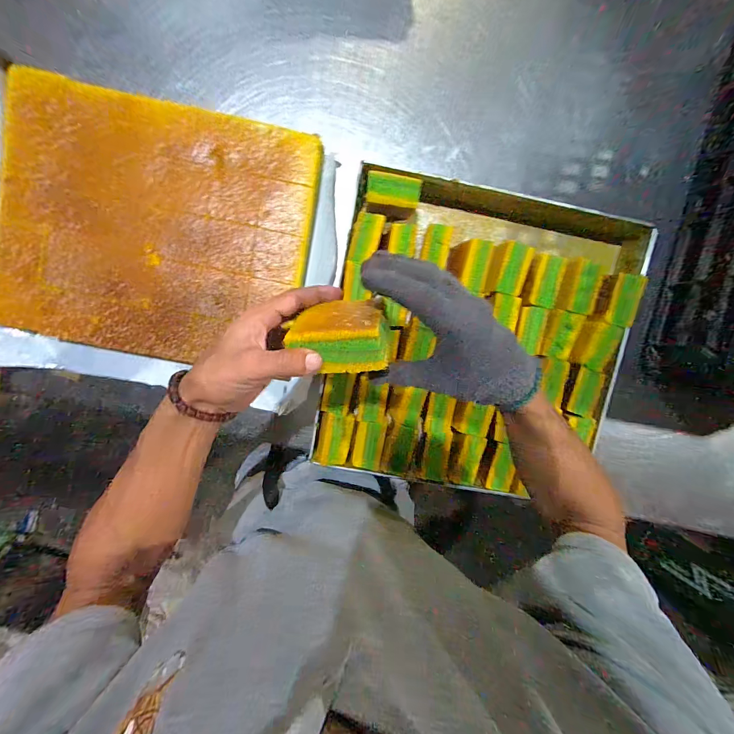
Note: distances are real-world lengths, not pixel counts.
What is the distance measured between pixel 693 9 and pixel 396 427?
700 mm

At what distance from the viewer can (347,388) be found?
0.480 meters

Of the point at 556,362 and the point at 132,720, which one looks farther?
the point at 556,362

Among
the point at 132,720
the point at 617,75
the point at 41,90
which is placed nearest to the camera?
the point at 132,720

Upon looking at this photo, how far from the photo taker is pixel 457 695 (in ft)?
0.607

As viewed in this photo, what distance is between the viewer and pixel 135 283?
1.577 ft

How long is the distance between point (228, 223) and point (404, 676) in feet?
1.764

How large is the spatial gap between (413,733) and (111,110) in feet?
2.392

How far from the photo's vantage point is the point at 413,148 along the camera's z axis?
0.512 metres

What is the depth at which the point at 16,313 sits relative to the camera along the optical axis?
464 mm

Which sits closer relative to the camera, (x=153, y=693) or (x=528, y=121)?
(x=153, y=693)

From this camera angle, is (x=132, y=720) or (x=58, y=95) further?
(x=58, y=95)

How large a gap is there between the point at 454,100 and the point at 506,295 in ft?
1.037

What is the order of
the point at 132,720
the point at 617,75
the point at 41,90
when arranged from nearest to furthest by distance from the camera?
the point at 132,720, the point at 41,90, the point at 617,75

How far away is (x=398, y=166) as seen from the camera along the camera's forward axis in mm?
514

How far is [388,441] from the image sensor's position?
499mm

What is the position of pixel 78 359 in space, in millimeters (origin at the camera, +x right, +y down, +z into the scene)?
(-458, -12, 519)

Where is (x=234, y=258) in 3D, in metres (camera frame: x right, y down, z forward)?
(-0.197, -0.161, 0.483)

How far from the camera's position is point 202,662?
0.672 ft

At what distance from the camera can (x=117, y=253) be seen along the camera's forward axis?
47.6cm

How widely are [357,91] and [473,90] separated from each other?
17.8 centimetres

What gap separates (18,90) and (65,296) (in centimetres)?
27.7

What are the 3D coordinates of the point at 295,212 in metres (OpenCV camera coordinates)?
(-0.107, -0.229, 0.483)
